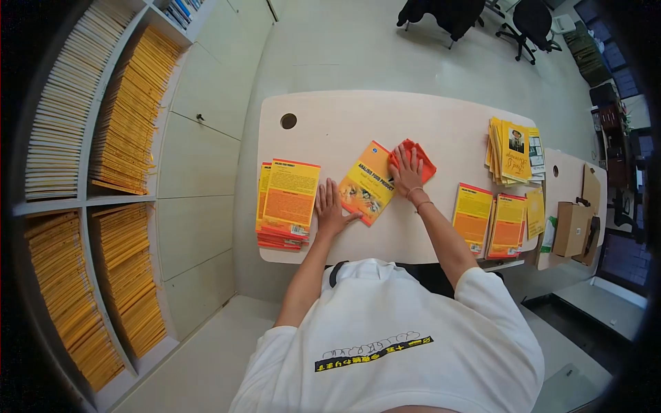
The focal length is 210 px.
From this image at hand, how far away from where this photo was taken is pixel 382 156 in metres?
0.661

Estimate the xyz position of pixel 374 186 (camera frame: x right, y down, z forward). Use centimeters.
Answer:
(11.9, -5.9, 67.0)

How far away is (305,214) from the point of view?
2.125ft

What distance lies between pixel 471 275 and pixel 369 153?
48.3 cm

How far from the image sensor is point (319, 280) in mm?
471

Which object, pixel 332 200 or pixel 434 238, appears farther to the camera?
pixel 332 200

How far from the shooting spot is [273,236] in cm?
68.0

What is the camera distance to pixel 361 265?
58.9 cm

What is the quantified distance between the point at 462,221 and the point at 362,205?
36.8cm

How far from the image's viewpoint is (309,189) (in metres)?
0.642

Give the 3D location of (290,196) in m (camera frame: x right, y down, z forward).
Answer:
(-0.143, -0.027, 0.644)

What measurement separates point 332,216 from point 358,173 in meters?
0.170

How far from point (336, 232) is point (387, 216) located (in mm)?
187

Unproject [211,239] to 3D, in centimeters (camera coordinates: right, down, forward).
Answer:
(-90.2, 25.0, 131.1)

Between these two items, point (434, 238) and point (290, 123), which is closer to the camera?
point (434, 238)

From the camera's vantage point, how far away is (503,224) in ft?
2.000

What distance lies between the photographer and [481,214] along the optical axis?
642mm

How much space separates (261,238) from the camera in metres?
0.691

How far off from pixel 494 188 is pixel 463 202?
8.47 inches

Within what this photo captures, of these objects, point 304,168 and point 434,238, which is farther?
point 304,168

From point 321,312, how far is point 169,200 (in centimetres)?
115.6
